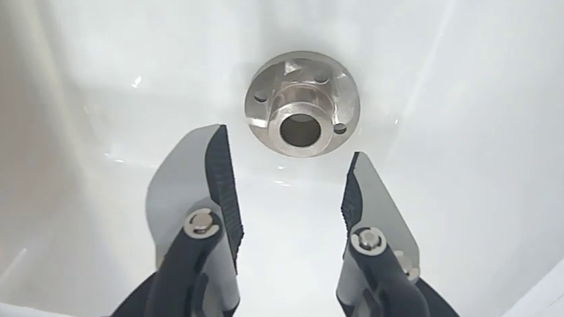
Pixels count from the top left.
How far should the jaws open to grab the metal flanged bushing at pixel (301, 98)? about 5.5 centimetres
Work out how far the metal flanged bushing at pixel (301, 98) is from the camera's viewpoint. about 14.0 centimetres
